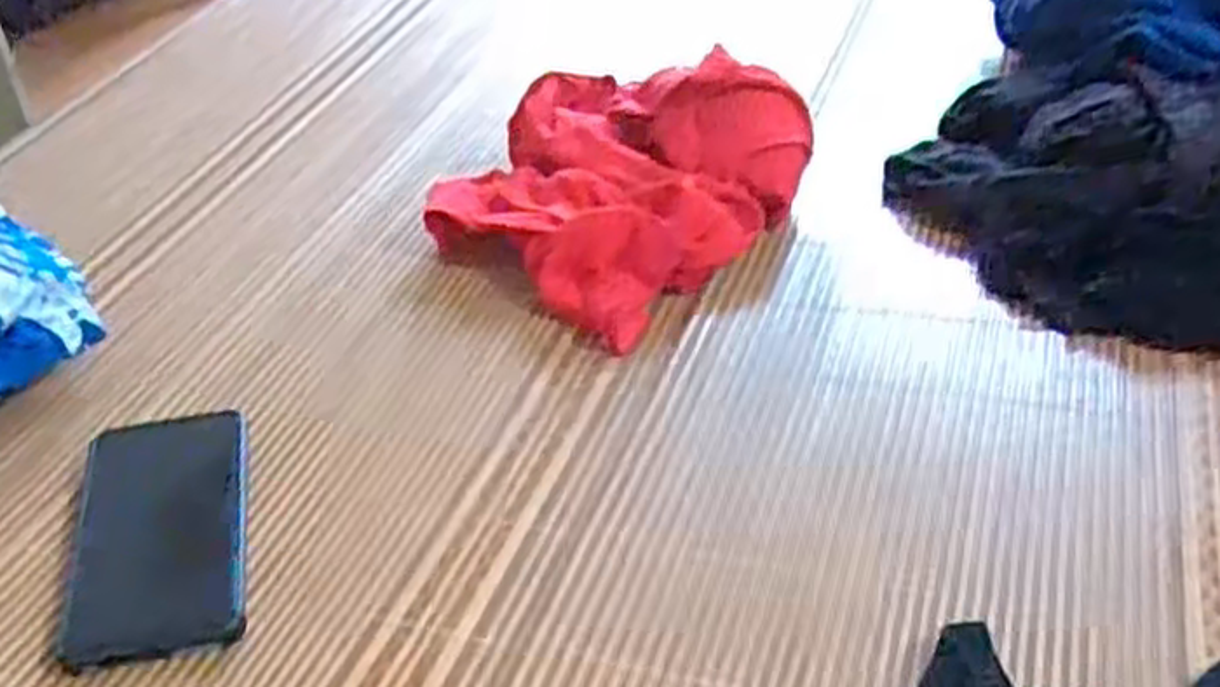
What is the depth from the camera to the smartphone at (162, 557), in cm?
58.0
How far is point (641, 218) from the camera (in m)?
0.731
